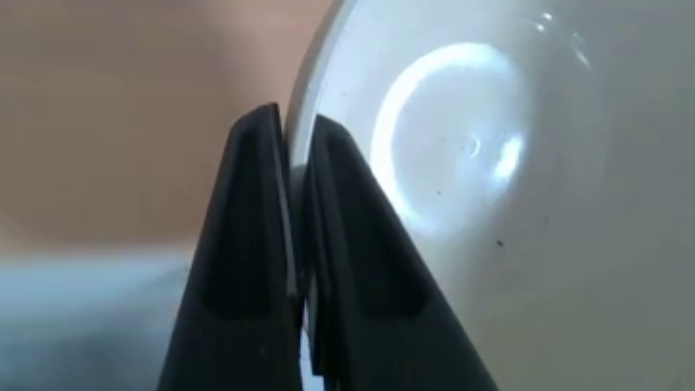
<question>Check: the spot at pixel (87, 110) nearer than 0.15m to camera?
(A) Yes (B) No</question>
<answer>(B) No</answer>
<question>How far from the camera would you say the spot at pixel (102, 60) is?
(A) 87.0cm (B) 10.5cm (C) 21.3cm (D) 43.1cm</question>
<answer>(C) 21.3cm</answer>
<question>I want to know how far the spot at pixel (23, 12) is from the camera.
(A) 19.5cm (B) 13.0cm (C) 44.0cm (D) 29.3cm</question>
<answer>(A) 19.5cm</answer>
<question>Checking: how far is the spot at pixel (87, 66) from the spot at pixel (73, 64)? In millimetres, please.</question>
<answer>5mm</answer>
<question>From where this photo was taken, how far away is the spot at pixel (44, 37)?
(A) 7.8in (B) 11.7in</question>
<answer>(A) 7.8in</answer>
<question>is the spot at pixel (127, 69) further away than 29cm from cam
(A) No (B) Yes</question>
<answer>(A) No</answer>
